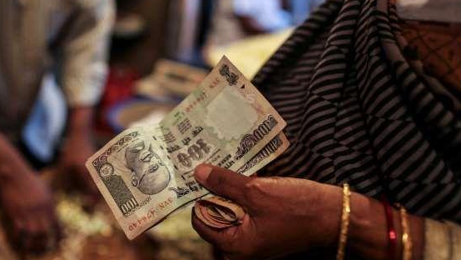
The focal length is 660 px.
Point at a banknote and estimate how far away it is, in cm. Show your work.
Pixel: (185, 145)
Edges: (106, 200), (265, 100)
Apparent span = √((265 − 106)² + (200 − 100)²) = 188 px
Real span ≈ 15.1 cm
Distance = focal length × real span / apparent span = 660 × 15.1 / 188 = 53.0 cm
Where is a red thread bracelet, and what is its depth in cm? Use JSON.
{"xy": [390, 240], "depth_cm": 44.9}
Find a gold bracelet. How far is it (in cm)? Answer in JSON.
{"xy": [343, 232], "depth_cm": 45.5}
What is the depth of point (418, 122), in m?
0.458
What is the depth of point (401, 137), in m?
0.461
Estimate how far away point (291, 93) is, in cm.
54.7
